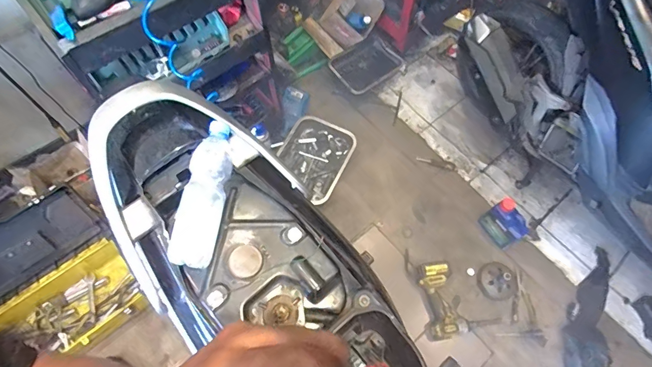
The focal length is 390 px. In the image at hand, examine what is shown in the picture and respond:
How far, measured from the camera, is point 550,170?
1.77m

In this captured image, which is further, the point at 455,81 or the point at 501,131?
the point at 455,81

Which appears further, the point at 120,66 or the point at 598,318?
the point at 598,318

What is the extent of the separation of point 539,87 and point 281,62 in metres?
1.02

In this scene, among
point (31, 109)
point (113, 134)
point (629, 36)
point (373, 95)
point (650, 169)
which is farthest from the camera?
point (373, 95)

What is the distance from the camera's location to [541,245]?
1.63 m

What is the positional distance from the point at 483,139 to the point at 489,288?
0.71 m

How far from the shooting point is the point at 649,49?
104.5 centimetres

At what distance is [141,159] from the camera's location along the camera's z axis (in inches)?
28.54

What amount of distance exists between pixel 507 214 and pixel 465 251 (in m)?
0.23

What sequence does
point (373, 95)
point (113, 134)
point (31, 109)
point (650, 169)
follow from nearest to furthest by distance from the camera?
point (113, 134)
point (650, 169)
point (31, 109)
point (373, 95)

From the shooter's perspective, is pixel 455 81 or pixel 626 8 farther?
pixel 455 81

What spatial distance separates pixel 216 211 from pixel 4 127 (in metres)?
1.26

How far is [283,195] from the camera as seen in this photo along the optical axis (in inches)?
29.55

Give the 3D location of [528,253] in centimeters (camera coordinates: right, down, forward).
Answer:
(84.1, 28.9, 161.6)

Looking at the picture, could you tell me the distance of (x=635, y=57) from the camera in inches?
40.91

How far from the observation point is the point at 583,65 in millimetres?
1315

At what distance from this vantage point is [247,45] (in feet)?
4.07

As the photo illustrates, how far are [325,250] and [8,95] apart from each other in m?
1.31

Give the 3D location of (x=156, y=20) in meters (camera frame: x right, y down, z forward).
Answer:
(-0.432, -0.414, 0.992)

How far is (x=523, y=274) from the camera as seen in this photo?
155.5cm

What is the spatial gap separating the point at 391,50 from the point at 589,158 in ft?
3.16

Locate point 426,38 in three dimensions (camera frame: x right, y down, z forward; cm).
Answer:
(53.8, -77.2, 207.6)
